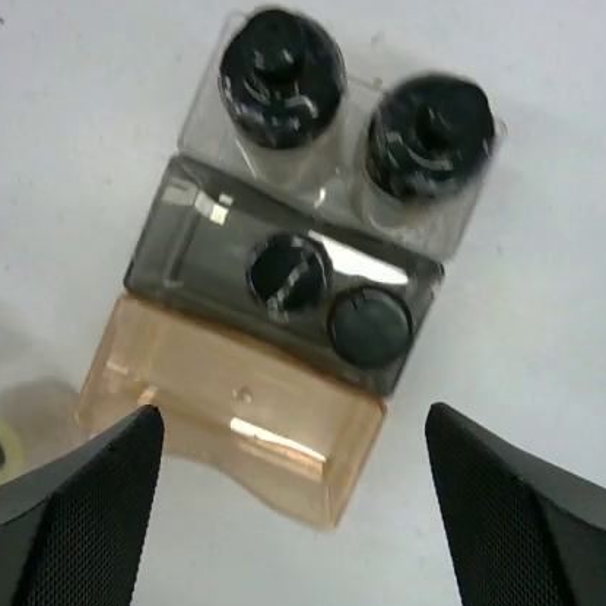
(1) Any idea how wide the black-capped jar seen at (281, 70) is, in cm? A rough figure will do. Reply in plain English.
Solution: The width of the black-capped jar seen at (281, 70) is 6cm.
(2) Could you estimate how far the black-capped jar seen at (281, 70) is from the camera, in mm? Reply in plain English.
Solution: The z-distance from the camera to the black-capped jar seen at (281, 70) is 229mm.
